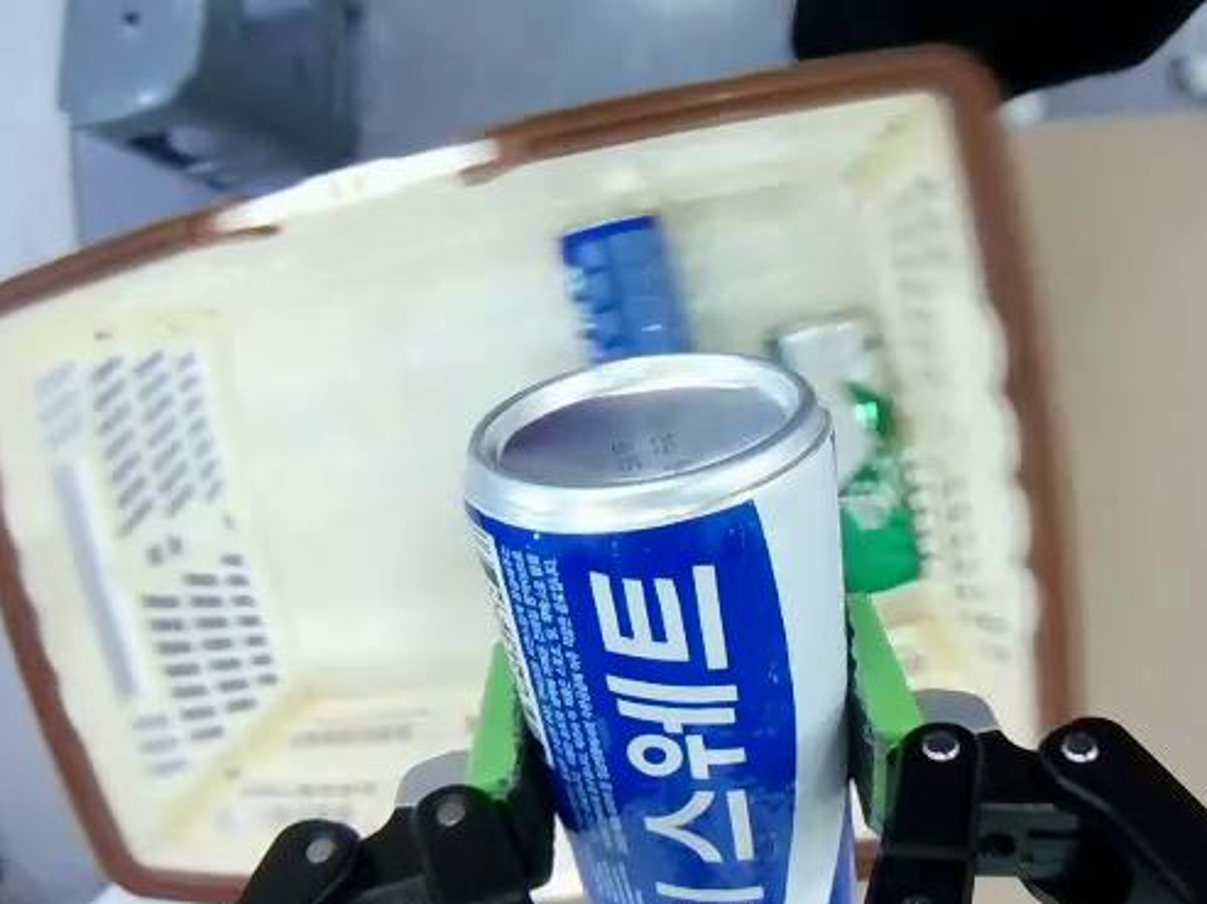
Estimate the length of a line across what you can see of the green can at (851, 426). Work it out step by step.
Real span ~ 12.7 cm
Edges: (817, 320), (902, 584)
Apparent span = sqrt((902 - 817)**2 + (584 - 320)**2) = 277 px
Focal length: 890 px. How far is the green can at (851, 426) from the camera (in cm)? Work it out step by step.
Distance = focal length * real span / apparent span = 890 * 12.7 / 277 = 40.8 cm
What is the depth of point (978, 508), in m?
0.312
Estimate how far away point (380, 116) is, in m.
1.288
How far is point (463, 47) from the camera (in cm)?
126.1
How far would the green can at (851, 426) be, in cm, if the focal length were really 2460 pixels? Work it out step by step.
Distance = focal length * real span / apparent span = 2460 * 12.7 / 277 = 112.8 cm
